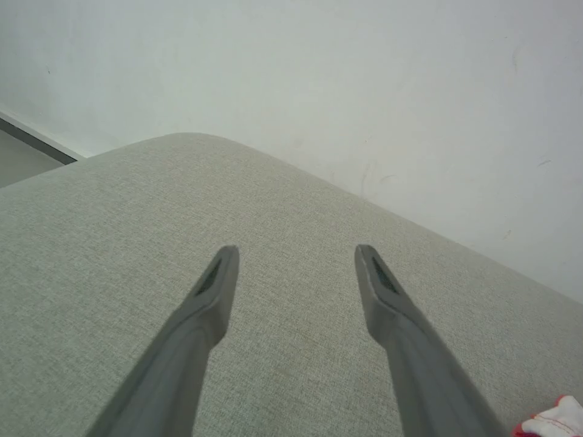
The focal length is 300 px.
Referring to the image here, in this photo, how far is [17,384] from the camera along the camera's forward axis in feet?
0.494

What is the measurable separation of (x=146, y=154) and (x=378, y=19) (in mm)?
369

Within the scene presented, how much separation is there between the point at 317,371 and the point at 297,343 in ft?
0.068

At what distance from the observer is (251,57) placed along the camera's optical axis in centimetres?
51.9

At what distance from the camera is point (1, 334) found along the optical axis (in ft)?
0.547

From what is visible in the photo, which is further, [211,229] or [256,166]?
[256,166]

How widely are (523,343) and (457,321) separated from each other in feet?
0.206

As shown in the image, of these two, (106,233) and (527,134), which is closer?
(106,233)

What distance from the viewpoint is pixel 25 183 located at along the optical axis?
28.0cm

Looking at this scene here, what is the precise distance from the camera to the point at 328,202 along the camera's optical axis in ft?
1.185

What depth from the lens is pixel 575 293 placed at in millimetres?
485

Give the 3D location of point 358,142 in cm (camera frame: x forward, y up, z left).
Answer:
(51.7, 13.2, -11.8)

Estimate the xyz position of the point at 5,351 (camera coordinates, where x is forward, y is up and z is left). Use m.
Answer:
(0.160, -0.070, 0.151)

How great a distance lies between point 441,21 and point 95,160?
471 millimetres

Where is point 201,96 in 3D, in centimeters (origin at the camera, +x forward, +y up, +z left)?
(59.7, 24.1, 17.6)

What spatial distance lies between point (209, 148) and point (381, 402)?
359 mm

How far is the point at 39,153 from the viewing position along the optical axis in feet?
2.989

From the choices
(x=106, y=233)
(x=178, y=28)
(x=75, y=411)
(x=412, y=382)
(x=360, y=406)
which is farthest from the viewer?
(x=178, y=28)

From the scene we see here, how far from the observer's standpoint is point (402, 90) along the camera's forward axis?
448 millimetres

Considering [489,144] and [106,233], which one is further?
[489,144]

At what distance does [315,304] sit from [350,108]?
376mm

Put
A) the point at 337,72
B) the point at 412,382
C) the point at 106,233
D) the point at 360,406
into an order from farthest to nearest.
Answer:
the point at 337,72 → the point at 106,233 → the point at 360,406 → the point at 412,382

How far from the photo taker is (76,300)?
189 millimetres
